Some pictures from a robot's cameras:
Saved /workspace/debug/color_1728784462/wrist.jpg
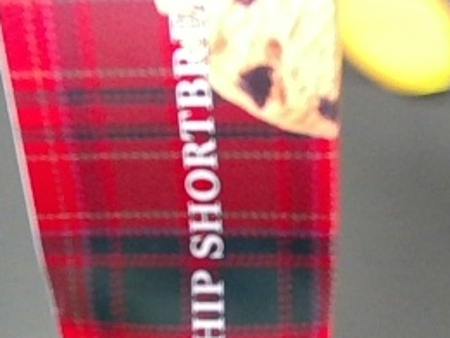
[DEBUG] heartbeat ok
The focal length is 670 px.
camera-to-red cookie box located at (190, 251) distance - 3.5 inches.
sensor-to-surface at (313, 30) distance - 3.1 inches.
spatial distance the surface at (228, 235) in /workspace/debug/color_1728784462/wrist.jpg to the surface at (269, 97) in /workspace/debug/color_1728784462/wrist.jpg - 0.7 inches.
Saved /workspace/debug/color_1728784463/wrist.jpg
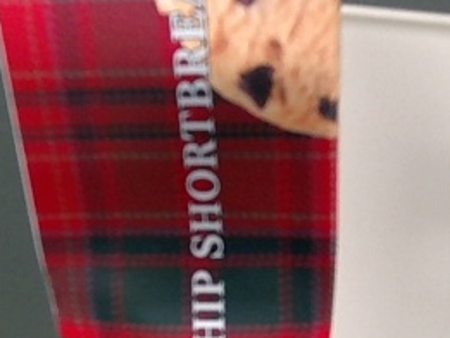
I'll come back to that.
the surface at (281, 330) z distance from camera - 3.5 inches.
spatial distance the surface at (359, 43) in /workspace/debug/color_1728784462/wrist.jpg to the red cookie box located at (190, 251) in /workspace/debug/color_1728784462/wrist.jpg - 11.0 inches.
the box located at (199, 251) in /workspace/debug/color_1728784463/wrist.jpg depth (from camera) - 3.5 inches.
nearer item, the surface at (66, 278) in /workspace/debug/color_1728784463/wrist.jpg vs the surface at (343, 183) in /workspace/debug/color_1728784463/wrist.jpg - The surface at (66, 278) in /workspace/debug/color_1728784463/wrist.jpg.
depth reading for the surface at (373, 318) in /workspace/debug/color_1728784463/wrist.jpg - 12.3 inches.
